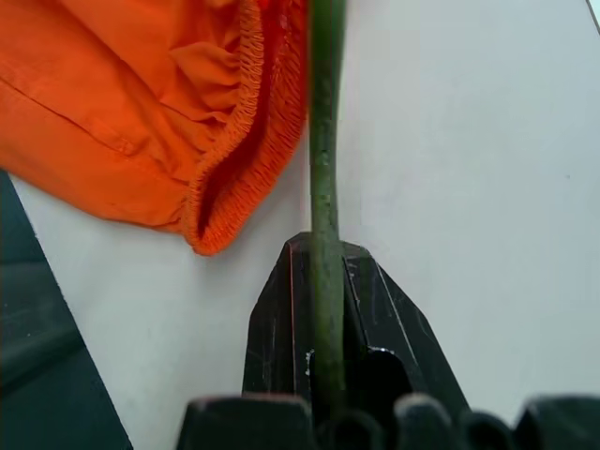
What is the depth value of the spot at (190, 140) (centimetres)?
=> 16.4
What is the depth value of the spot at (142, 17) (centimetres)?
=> 16.0
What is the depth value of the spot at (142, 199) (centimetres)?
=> 16.1
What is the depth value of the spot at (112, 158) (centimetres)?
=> 16.1
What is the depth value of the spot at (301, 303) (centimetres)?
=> 6.4
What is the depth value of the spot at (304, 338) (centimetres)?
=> 5.9
